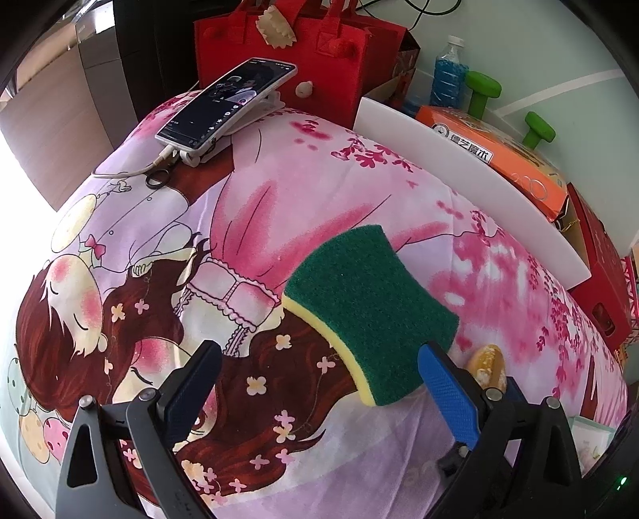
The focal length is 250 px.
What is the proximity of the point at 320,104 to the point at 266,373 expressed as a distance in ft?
1.017

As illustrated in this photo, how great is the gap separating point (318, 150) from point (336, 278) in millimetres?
150

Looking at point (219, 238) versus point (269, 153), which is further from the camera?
point (269, 153)

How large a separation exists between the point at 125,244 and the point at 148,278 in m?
0.039

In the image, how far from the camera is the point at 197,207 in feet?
0.564

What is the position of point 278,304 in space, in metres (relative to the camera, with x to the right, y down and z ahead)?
(-0.025, 0.019, 0.154)

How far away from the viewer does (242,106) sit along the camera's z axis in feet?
0.615

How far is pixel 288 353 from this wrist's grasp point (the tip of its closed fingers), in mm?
24

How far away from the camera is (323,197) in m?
0.193

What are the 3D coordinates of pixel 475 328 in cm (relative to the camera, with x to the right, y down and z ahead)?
(12.6, 4.3, 16.5)

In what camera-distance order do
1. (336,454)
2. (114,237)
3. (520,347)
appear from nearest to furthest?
(336,454), (114,237), (520,347)

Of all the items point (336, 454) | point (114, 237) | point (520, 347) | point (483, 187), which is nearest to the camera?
point (336, 454)

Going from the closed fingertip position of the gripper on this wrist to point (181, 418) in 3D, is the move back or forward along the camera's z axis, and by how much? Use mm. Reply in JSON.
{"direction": "back", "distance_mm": 65}

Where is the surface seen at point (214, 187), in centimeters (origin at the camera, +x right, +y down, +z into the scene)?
(-8.6, -7.3, 18.3)

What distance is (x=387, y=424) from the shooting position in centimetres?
13.0

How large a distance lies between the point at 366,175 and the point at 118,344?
0.246 m

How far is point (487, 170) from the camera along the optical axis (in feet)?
0.686

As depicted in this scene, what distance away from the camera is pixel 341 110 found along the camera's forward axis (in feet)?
0.837

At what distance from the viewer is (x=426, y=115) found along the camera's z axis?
10.51 inches

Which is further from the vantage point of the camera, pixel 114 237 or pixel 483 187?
pixel 483 187

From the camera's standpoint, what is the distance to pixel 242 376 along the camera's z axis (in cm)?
13.1

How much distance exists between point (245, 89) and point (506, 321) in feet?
1.120

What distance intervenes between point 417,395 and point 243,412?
0.366 feet

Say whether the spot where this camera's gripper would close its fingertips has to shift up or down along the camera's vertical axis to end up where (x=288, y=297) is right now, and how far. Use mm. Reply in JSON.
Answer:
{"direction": "up", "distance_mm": 23}

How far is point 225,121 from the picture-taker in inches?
7.19

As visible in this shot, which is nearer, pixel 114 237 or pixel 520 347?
pixel 114 237

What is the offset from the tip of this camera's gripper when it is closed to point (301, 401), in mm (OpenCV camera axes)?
(-10, 40, 1)
